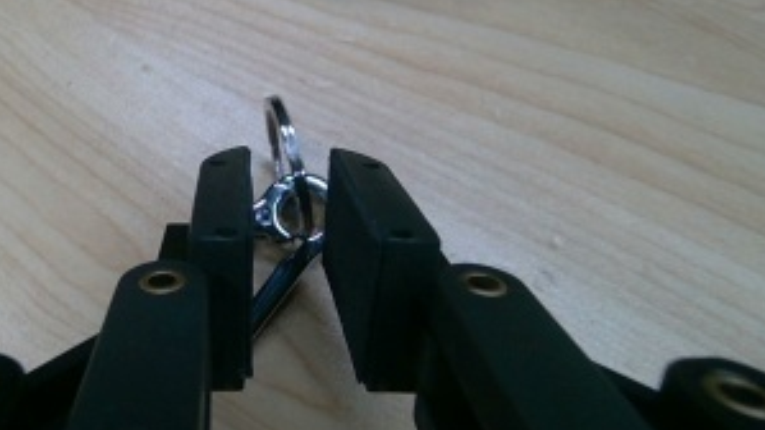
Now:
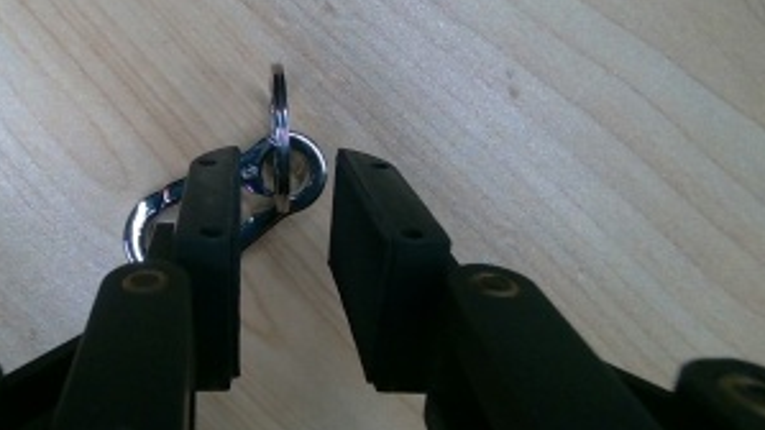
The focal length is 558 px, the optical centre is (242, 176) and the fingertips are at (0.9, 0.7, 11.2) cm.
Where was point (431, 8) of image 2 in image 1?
[394, 64]
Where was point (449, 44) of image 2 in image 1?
[421, 88]
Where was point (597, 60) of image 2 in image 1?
[559, 74]
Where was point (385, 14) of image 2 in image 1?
[354, 75]
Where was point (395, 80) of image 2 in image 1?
[383, 124]
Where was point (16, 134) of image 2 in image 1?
[25, 238]
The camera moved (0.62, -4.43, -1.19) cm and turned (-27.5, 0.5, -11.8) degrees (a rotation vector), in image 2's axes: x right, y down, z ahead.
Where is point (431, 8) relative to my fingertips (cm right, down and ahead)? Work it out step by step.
Match in image 1: (394, 64)
Lens distortion: small
With the camera's turn undone = (394, 64) rotated by (27.5, -0.5, 11.8) degrees = (480, -223)
Parallax in y = -223 - 8 = -231 px
Pixels from centre = -223 - 176 = -399 px
Depth = (focal length * move down - pixels from centre * move ahead) / parallax = (558 * (-4.43) - (-399) * (-1.19)) / (-231) = (-2471.94 - 474.81) / (-231) = -2946.75 / (-231) = 12.8 cm
Right of the camera = (x - centre x) * depth / focal length = (431 - 242) * 12.8 / 558 = 4.3 cm
Down from the camera = (y - centre y) * depth / focal length = (8 - 176) * 12.8 / 558 = -3.9 cm
From the fingertips = (right, down, depth) - fingertips = (4.3, -3.9, 12.8) - (0.9, 0.7, 11.2) = (3.4, -4.6, 1.6) cm
Would closing now pinch that exact spot? no
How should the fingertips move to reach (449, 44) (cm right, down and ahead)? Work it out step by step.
Match in image 1: (421, 88)
Lens distortion: small
With the camera's turn undone = (421, 88) rotated by (27.5, -0.5, 11.8) degrees = (500, -181)
Parallax in y = -181 - 44 = -225 px
Pixels from centre = -181 - 176 = -357 px
Depth = (focal length * move down - pixels from centre * move ahead) / parallax = (558 * (-4.43) - (-357) * (-1.19)) / (-225) = (-2471.94 - 424.83) / (-225) = -2896.77 / (-225) = 12.9 cm
Right of the camera = (x - centre x) * depth / focal length = (449 - 242) * 12.9 / 558 = 4.8 cm
Down from the camera = (y - centre y) * depth / focal length = (44 - 176) * 12.9 / 558 = -3.1 cm
From the fingertips = (right, down, depth) - fingertips = (4.8, -3.1, 12.9) - (0.9, 0.7, 11.2) = (3.9, -3.8, 1.7) cm
Would closing now pinch that exact spot? no
